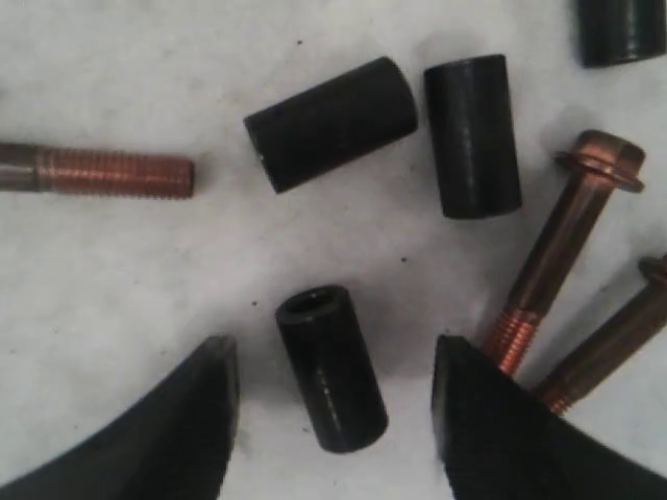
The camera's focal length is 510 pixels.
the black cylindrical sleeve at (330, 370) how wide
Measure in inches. about 0.7 inches
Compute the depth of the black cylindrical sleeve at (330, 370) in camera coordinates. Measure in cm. about 11.5 centimetres
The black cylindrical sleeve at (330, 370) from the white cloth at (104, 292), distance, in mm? about 55 millimetres
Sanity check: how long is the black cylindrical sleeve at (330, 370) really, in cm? about 3.8 centimetres
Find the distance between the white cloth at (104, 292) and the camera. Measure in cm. about 11.8 centimetres
